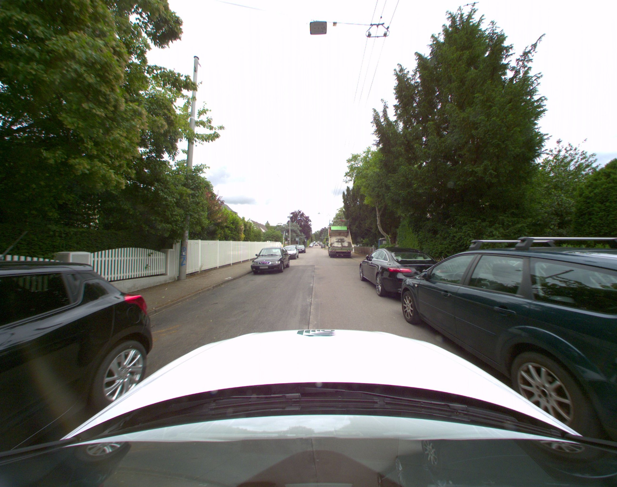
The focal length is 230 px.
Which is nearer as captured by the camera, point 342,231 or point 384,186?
point 384,186

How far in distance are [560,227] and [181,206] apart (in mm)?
15764

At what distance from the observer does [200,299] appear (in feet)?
22.4

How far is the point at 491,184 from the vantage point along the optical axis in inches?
377

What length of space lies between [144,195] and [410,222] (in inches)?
504

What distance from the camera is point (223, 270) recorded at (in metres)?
13.1

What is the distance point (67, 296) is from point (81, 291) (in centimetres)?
24

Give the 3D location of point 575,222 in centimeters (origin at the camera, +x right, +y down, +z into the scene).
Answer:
(896, -65, 788)

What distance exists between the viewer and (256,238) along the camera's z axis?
24.2m

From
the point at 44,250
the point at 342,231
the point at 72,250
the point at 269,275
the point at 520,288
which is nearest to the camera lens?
the point at 520,288

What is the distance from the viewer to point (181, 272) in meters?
9.40

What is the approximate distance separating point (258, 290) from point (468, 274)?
6.39 metres

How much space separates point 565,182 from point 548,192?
2.74ft

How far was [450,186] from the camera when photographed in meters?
10.4

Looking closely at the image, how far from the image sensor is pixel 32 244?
5.07m

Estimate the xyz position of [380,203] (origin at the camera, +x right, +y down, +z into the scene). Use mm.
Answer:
(6583, -3701, 22608)

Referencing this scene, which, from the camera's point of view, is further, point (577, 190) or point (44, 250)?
point (577, 190)

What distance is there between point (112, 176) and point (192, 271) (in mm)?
7125

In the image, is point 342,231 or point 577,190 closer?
point 577,190

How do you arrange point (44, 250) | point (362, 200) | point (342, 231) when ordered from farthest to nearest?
point (342, 231), point (362, 200), point (44, 250)

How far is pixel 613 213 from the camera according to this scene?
665 cm

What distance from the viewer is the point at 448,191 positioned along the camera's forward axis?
34.1ft

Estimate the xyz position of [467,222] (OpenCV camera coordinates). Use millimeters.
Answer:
(6519, -821, 9745)
